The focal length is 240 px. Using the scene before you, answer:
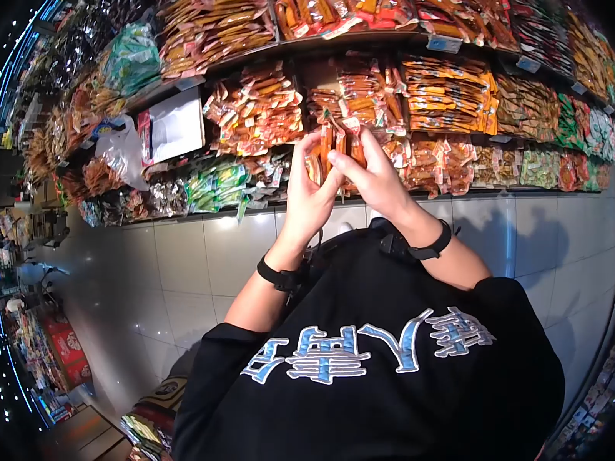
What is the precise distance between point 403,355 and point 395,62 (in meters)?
0.699

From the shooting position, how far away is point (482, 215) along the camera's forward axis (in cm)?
133.5

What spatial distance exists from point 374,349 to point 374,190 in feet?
0.591

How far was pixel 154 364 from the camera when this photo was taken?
1962mm

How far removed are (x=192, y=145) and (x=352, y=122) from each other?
53.2cm

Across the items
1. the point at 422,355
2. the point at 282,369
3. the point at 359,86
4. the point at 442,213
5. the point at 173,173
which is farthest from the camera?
the point at 442,213

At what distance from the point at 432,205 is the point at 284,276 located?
1.326 metres

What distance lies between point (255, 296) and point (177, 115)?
0.625m

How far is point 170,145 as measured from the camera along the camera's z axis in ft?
2.056

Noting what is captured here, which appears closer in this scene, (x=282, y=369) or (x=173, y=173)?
(x=282, y=369)

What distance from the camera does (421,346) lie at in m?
0.194

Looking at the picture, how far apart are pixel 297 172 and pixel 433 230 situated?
20.1 centimetres

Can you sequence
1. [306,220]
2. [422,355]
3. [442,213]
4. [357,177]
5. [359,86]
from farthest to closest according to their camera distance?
[442,213]
[359,86]
[306,220]
[357,177]
[422,355]

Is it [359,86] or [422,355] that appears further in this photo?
[359,86]

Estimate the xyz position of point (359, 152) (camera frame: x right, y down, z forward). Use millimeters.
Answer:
(71, -104, 301)

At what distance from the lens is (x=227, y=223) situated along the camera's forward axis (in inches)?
74.95

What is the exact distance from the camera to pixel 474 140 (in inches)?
26.95

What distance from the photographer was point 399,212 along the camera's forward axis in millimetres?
284

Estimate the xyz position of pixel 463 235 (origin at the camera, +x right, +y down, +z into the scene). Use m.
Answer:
(1.119, 0.037, 1.432)

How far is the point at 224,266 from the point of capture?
6.177 ft

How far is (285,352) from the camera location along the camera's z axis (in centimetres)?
23.6

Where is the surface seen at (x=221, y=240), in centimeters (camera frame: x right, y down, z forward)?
(-70.2, 8.2, 184.7)

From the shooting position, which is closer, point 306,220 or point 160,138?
point 306,220
